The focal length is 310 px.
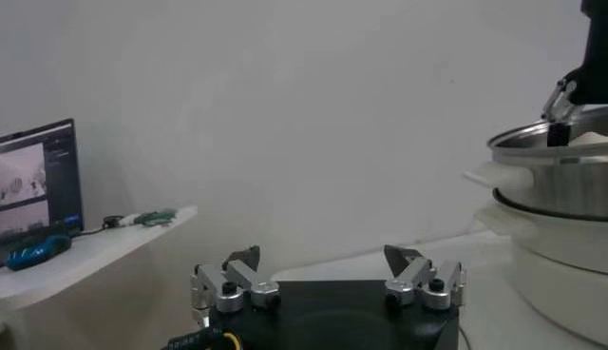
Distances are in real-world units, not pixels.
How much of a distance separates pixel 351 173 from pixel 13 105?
83.1 cm

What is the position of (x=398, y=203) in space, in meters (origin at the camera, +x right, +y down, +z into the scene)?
(0.205, 0.049, 0.679)

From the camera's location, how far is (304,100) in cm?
66.9

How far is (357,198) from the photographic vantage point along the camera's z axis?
2.261 feet

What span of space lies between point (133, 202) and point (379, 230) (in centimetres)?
58.8

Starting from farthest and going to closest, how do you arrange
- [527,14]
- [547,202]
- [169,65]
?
[169,65] → [527,14] → [547,202]

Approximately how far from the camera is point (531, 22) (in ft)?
1.93

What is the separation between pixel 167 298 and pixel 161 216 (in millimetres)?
368

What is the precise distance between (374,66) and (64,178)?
691mm

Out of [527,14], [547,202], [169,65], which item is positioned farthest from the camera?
[169,65]

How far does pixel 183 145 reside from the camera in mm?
719

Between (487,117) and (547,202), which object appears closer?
(547,202)

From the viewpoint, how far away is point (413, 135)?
0.65 metres

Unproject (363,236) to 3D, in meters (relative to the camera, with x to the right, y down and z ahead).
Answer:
(0.133, 0.125, 0.702)

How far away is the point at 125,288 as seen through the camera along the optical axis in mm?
810

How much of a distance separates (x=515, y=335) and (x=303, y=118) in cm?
50.7

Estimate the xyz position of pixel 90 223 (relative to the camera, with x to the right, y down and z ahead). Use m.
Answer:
(-0.538, 0.110, 0.784)

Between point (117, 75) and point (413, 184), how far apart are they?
710 millimetres

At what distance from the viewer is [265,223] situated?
28.62 inches

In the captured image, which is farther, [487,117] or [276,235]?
[276,235]

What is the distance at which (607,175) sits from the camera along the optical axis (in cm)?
27.2

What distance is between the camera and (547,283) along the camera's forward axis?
0.35 m

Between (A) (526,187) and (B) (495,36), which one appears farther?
(B) (495,36)
